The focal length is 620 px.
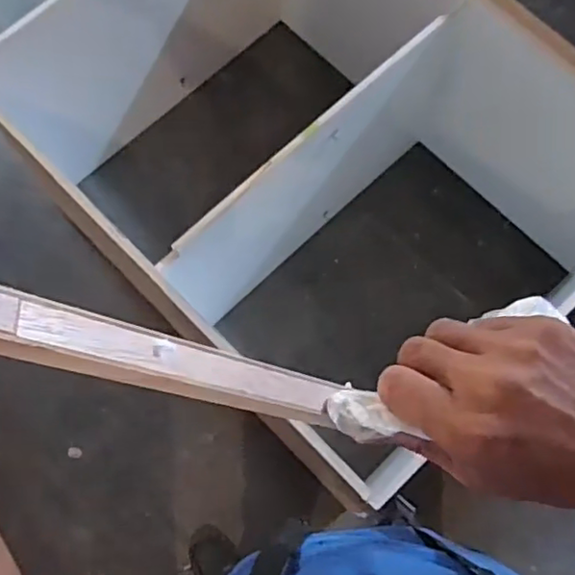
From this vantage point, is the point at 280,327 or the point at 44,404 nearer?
the point at 44,404

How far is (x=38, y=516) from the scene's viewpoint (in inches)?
50.83

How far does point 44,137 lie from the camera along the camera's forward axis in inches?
49.81

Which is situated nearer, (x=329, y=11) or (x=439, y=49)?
(x=439, y=49)

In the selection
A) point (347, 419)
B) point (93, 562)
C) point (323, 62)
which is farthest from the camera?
point (323, 62)

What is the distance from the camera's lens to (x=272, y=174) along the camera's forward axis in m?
1.14

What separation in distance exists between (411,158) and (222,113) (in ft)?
1.66

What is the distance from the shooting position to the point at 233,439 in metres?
1.33

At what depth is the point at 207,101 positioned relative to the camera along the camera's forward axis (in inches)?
65.10

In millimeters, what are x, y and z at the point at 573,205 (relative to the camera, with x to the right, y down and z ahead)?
(616, -172, 1350)

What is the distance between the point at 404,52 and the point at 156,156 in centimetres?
75.5

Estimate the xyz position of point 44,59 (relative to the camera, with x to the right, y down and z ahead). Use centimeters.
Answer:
(-45.7, -42.4, 120.5)

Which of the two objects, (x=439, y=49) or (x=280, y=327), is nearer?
(x=439, y=49)

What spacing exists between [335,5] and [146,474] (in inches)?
45.52

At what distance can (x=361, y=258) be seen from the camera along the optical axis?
1557 millimetres

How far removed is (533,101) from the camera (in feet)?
4.16

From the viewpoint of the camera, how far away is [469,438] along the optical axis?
26.3 centimetres

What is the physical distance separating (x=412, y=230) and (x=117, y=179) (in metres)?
0.75

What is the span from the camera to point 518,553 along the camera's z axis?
53.86 inches

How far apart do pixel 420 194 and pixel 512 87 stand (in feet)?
1.12

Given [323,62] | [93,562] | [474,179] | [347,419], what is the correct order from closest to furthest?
[347,419] → [93,562] → [474,179] → [323,62]

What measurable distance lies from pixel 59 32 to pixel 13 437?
828mm

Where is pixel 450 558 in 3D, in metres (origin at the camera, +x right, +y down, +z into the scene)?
(0.120, 0.199, 0.436)
